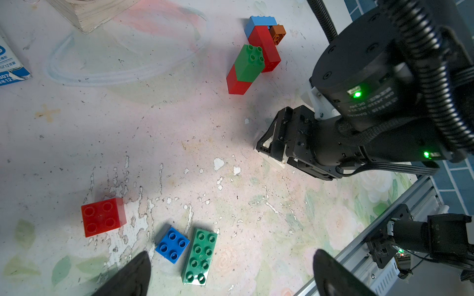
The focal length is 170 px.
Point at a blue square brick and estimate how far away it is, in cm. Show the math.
Pixel: (173, 244)
Endpoints: (162, 238), (182, 252)
Apparent size = sqrt((182 - 162)**2 + (252 - 238)**2) = 24 px
Actual size ~ 3.2 cm
Distance from the camera = focal length * actual size / apparent size = 170 * 3.2 / 24 = 22.7 cm
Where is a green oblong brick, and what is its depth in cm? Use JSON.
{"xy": [249, 62], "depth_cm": 25.3}
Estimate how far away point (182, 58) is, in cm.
29.3
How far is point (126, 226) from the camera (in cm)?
21.7
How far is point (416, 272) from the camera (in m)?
0.422
